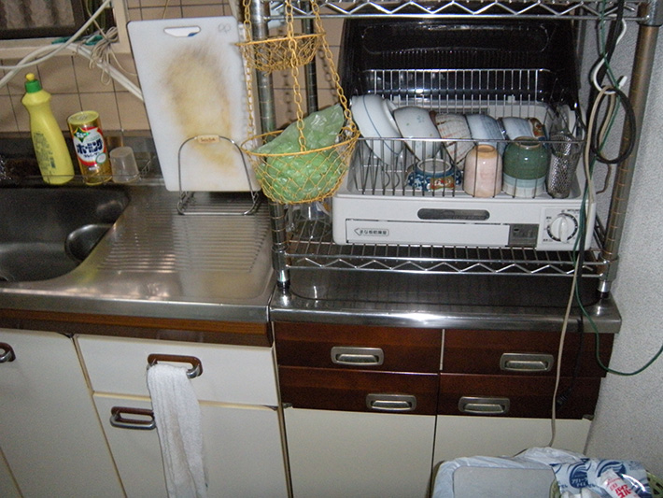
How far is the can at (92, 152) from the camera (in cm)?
162.4
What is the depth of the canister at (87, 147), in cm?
162.4
